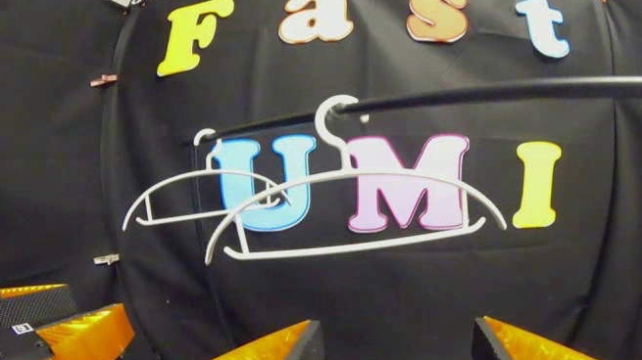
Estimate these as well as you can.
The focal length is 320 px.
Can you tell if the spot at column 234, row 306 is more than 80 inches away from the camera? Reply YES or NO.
NO.

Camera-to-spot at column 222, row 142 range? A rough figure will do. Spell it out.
Thirty-six inches.

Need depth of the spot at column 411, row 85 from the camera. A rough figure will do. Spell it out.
Thirty-three inches.

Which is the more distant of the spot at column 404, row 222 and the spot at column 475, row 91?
The spot at column 404, row 222.

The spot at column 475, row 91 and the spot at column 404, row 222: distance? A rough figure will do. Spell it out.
Twenty-five inches.

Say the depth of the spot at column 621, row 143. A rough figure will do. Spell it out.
Twenty-seven inches.

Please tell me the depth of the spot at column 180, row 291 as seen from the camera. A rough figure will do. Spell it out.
Thirty-eight inches.

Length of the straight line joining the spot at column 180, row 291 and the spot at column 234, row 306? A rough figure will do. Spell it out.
Nine inches.

